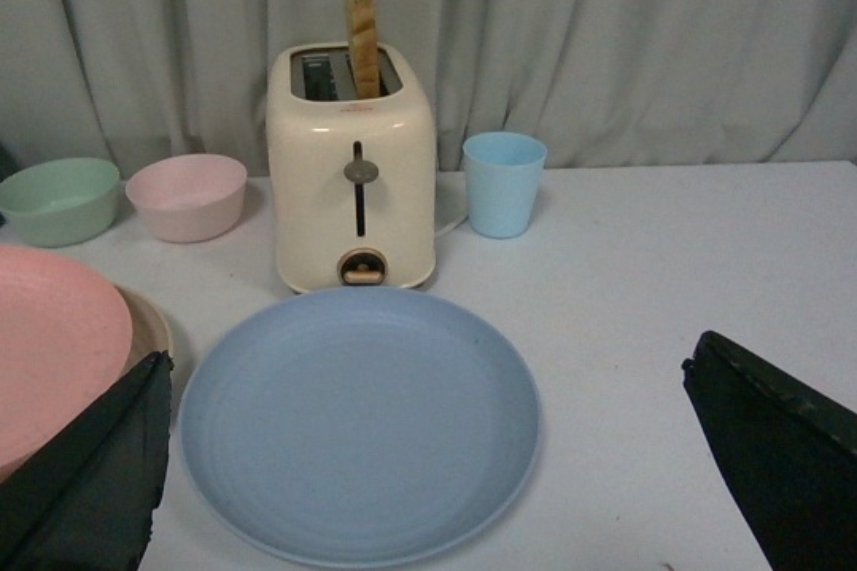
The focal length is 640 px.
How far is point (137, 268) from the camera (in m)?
0.578
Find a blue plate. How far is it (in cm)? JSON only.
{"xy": [361, 420], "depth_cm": 41.2}
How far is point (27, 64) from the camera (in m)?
0.632
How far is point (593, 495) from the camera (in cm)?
36.7
